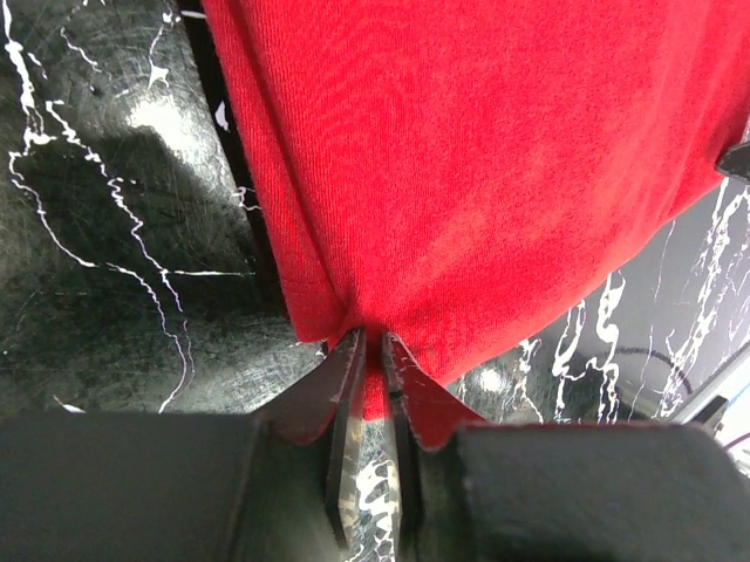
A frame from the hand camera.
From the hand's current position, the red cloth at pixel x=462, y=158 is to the right.
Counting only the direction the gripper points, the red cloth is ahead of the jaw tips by 41 mm.
